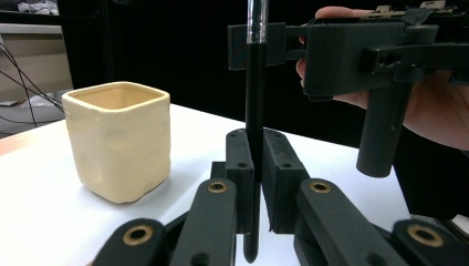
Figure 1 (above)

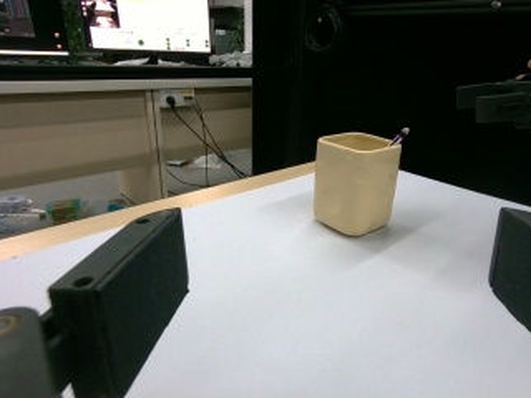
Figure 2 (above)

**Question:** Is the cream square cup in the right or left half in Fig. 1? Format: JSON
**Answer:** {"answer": "left"}

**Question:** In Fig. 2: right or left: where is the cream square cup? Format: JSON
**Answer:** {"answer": "right"}

